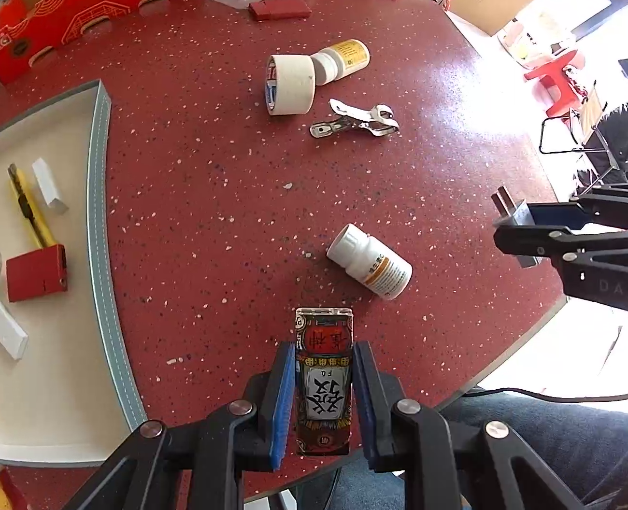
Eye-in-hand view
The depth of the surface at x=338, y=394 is 0.112 m.
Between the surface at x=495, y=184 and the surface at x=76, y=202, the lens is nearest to the surface at x=76, y=202.
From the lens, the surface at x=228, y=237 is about 0.209 m away.
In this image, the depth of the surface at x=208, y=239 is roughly 0.205 m.
